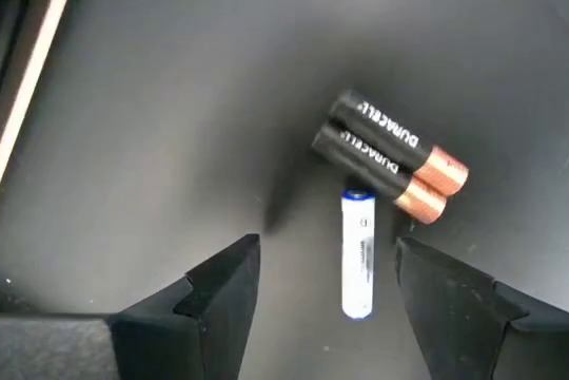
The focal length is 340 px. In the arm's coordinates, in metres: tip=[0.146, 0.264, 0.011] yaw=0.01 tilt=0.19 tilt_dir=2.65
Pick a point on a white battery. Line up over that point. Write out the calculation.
White battery: pixel (357, 253)
Spot straight below the gripper: (331, 246)
Gap right in the image ≈ 0.009 m
Gap up in the image ≈ 0.002 m
Image right, in the arm's axes = (cos(yaw), sin(yaw)) = (cos(0.01), sin(0.01)) = (1.000, 0.010)
Image up, in the arm's axes = (-sin(yaw), cos(yaw)) = (-0.010, 1.000)
Move = gap right × image right + gap up × image up = 0.009 × (1.000, 0.010) + 0.002 × (-0.010, 1.000) = (0.009, 0.002) m
Goal = tip + move = (0.146, 0.264) + (0.009, 0.002) = (0.155, 0.266) m
Distance to move = √(0.009² + 0.002²) = 0.009 m
Lined up to begin with (within 0.02 m)? 0.009 < 0.02, so yes
